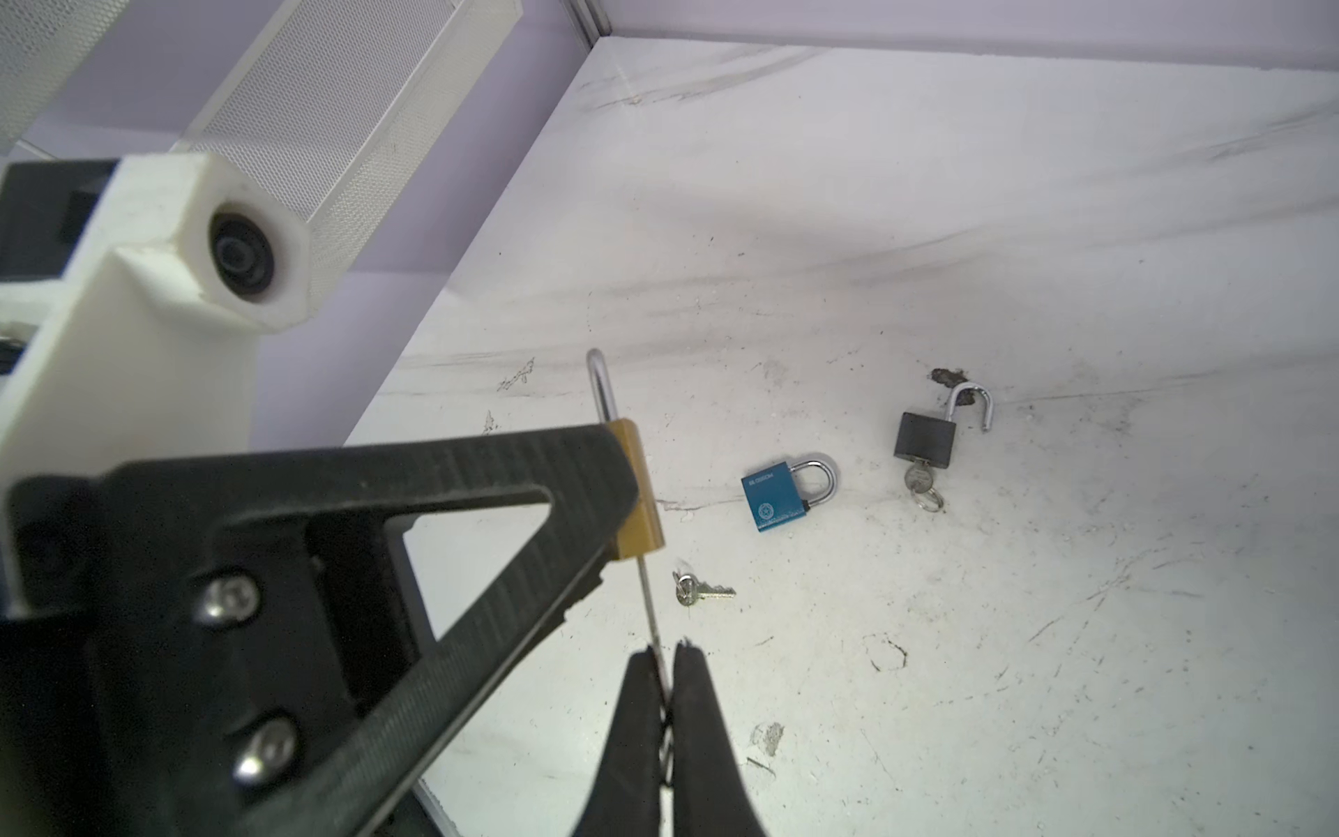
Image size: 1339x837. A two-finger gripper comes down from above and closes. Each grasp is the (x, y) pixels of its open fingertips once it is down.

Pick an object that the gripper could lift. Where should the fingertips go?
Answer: [[777, 453], [809, 534]]

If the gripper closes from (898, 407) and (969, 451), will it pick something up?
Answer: Yes

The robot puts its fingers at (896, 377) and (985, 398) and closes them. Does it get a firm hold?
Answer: No

